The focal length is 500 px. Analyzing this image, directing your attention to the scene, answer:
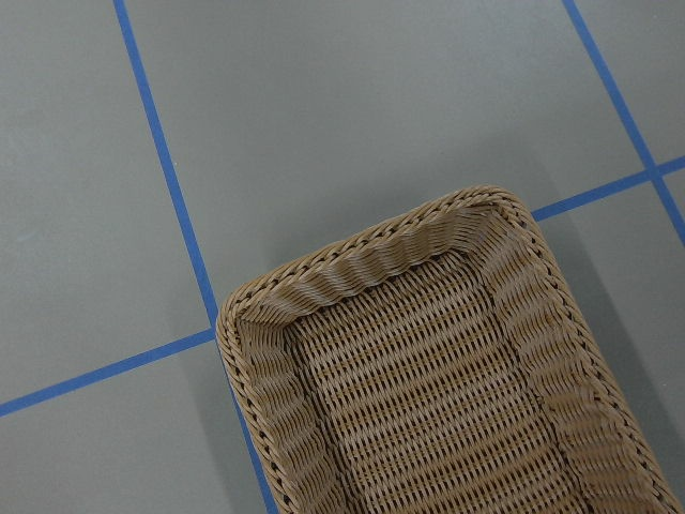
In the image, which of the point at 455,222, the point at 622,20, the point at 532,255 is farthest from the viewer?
the point at 622,20

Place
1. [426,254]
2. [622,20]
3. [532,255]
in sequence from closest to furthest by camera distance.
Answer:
[532,255] → [426,254] → [622,20]

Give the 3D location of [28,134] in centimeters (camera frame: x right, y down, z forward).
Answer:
(-29.9, -11.9, 47.2)

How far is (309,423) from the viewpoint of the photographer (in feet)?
1.29

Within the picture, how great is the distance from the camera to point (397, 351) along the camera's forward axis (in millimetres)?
404

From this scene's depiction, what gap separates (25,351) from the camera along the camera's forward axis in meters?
0.43

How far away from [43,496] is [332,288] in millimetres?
299

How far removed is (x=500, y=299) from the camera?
0.40 meters

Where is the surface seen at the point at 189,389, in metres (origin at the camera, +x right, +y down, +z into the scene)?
(-0.129, 0.110, 0.421)

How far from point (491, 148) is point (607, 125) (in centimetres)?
10.4

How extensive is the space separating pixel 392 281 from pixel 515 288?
0.10 meters

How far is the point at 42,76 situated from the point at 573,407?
55.5 centimetres

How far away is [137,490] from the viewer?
1.344 feet

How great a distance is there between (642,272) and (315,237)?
278 millimetres

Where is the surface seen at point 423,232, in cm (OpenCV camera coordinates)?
(6.2, -2.0, 38.3)

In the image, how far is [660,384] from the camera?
0.40 m

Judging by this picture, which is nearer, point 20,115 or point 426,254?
point 426,254

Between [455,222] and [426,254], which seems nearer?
[455,222]

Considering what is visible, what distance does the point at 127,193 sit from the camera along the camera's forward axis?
1.493ft

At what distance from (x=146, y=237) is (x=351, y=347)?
0.21 m

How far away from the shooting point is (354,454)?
394 millimetres

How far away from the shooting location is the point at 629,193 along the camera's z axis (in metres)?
0.43
